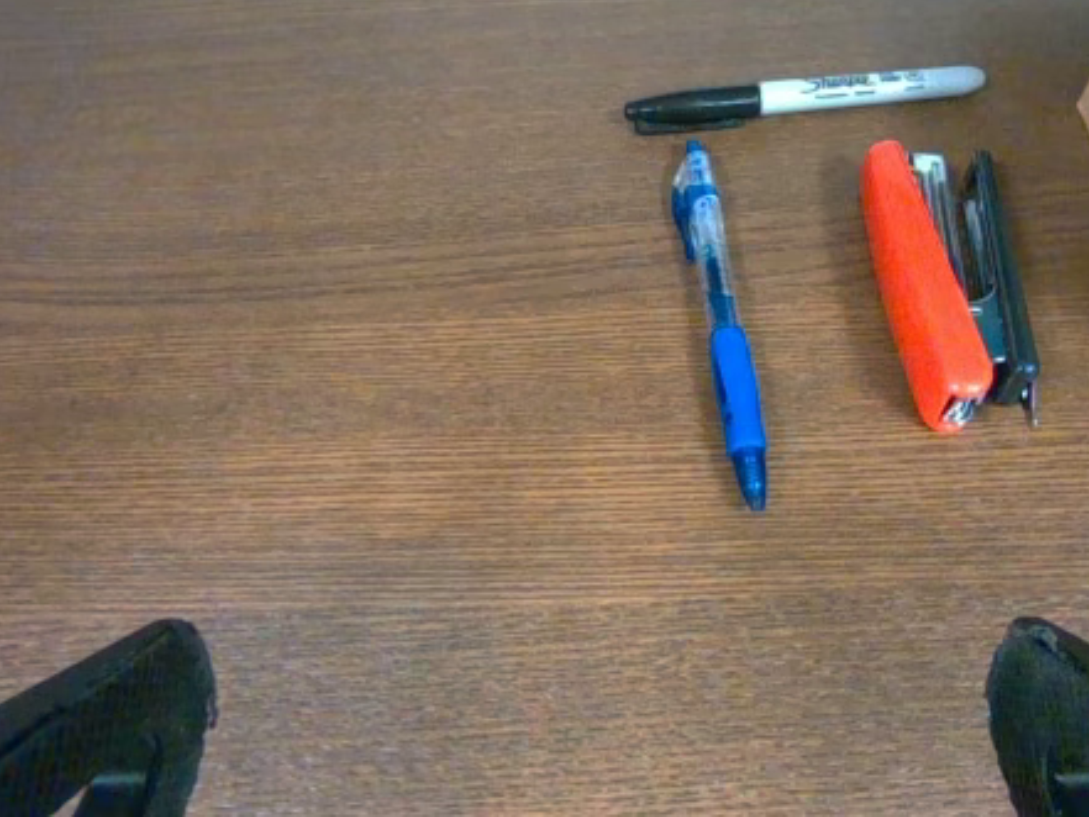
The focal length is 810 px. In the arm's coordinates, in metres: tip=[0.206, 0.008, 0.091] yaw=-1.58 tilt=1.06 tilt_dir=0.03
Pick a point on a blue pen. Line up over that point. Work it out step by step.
Blue pen: pixel (697, 208)
Going straight down, the gripper lands at: (633, 786)
Offset right in the picture ≈ 0.023 m
Offset up in the picture ≈ 0.174 m
Picture right, in the arm's axes = (cos(yaw), sin(yaw)) = (cos(-1.58), sin(-1.58)) = (-0.009, -1.000)
Picture up, in the arm's axes = (-sin(yaw), cos(yaw)) = (1.000, -0.009)
Move = offset right × picture right + offset up × picture up = 0.023 × (-0.009, -1.000) + 0.174 × (1.000, -0.009) = (0.174, -0.025) m
New position = tip + move = (0.206, 0.008) + (0.174, -0.025) = (0.380, -0.017) m
Distance to move = √(0.174² + (-0.025)²) = 0.176 m
Already lined up (within 0.02 m)? 0.176 ≥ 0.02, so no
